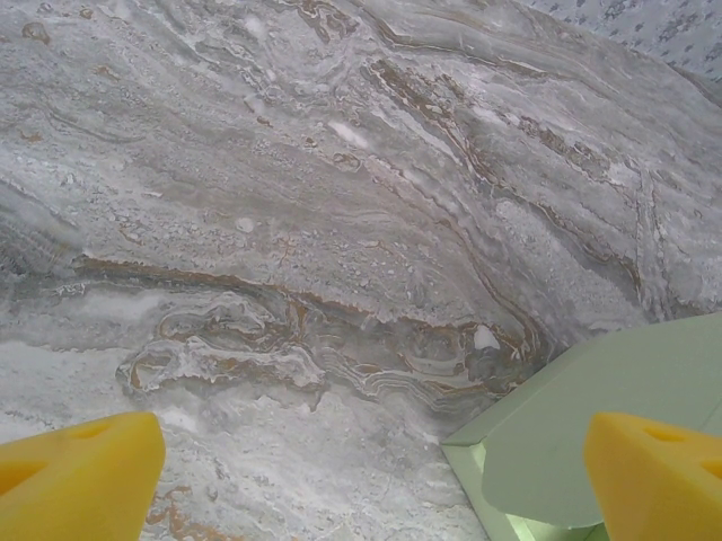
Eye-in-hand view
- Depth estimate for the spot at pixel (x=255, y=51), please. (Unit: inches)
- 12.8 inches
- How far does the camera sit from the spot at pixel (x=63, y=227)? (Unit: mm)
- 227 millimetres
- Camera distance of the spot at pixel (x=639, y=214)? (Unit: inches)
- 17.9 inches
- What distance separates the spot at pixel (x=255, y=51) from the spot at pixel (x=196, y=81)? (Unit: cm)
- 5.7 centimetres
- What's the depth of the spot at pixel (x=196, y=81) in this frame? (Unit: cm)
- 29.5 centimetres
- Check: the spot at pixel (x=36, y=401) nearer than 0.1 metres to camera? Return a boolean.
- false
